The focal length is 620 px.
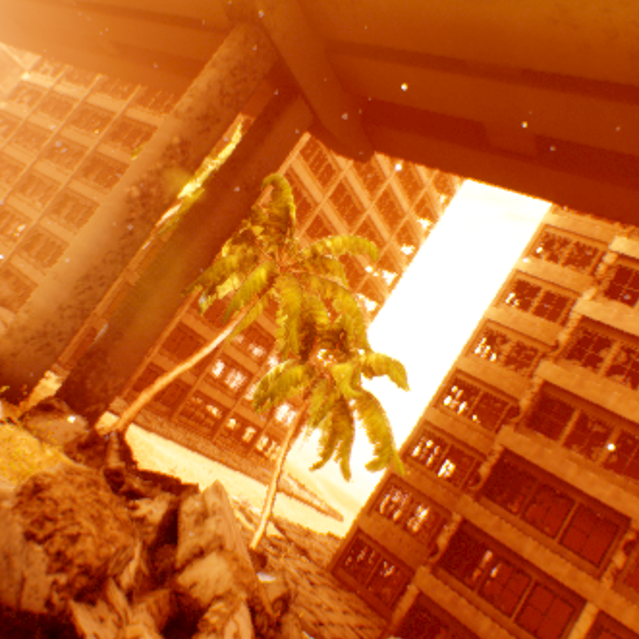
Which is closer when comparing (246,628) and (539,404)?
(246,628)

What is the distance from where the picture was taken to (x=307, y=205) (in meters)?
44.9

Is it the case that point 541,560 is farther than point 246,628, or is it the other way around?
point 541,560

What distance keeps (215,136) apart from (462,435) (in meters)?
18.5

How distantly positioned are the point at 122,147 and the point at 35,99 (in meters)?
17.3

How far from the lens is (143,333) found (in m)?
20.0

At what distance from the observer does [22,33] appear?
3960cm

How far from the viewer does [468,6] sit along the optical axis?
15.2 meters

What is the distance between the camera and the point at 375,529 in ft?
97.2

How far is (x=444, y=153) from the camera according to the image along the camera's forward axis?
22186 mm

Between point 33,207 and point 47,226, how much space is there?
9.67 ft

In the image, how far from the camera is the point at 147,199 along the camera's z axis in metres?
17.9

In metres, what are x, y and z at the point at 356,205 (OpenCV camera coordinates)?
(2.56, -8.67, 46.24)

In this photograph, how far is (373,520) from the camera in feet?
98.0

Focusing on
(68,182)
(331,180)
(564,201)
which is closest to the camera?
(564,201)

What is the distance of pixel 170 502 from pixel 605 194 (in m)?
15.4

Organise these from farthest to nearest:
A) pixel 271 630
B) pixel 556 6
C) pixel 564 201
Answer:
pixel 564 201 → pixel 556 6 → pixel 271 630

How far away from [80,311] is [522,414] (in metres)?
16.4

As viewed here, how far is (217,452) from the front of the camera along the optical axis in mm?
40358

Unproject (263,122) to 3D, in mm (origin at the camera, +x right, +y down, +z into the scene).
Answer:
(-2004, -6840, 20883)

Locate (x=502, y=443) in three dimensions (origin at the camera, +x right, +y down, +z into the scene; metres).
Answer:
(6.75, 4.55, 24.00)

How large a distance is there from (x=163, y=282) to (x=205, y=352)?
299 cm

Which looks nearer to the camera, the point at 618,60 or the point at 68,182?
the point at 618,60
